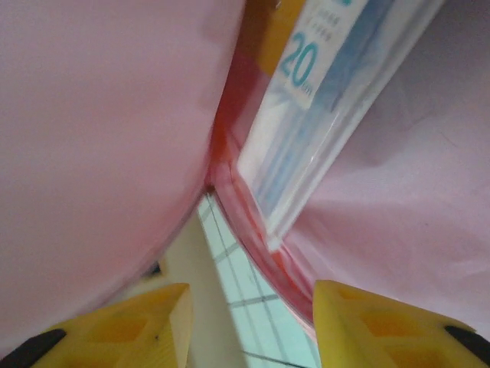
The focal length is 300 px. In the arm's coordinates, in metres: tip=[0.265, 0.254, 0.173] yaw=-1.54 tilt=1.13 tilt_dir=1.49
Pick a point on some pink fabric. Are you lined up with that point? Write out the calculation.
Pink fabric: pixel (393, 224)
Spot straight below the gripper: (463, 223)
Offset right in the picture ≈ -0.030 m
Offset up in the picture ≈ -0.013 m
Picture right, in the arm's axes = (cos(yaw), sin(yaw)) = (cos(-1.54), sin(-1.54)) = (0.031, -1.000)
Picture up, in the arm's axes = (-sin(yaw), cos(yaw)) = (1.000, 0.031)
Move = offset right * picture right + offset up * picture up = -0.030 * (0.031, -1.000) + (-0.013) * (1.000, 0.031) = (-0.014, 0.030) m
Target = tip + move = (0.265, 0.254) + (-0.014, 0.030) = (0.251, 0.284) m
Distance to move = sqrt((-0.014)^2 + 0.030^2) = 0.033 m
Lined up (within 0.02 m)? 0.033 >= 0.02, so no
